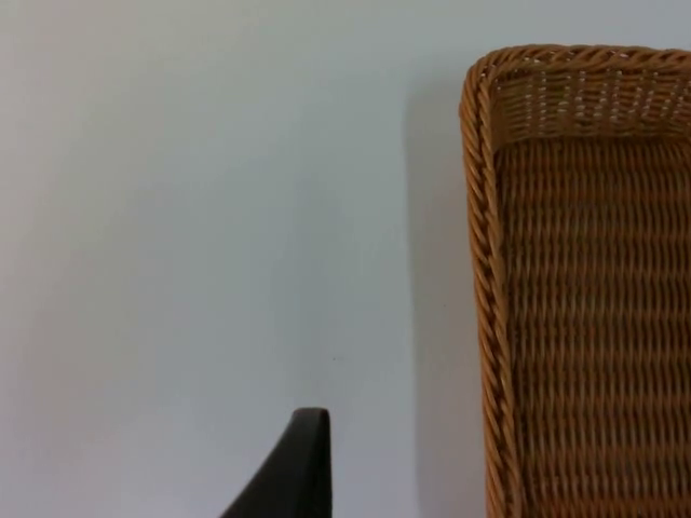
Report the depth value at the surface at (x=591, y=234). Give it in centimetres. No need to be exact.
I'd say 39 centimetres.
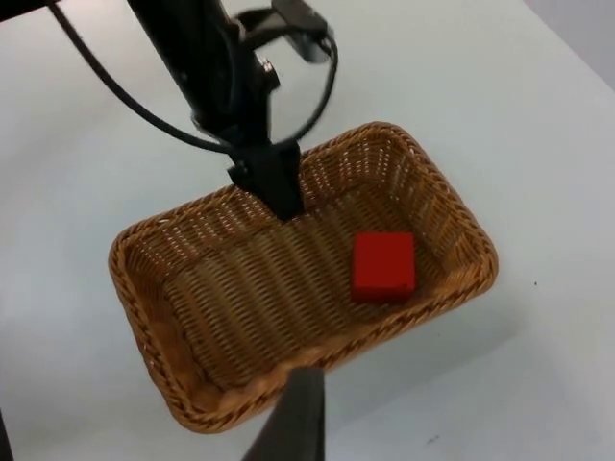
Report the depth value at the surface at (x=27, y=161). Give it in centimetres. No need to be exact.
I'd say 62 centimetres.
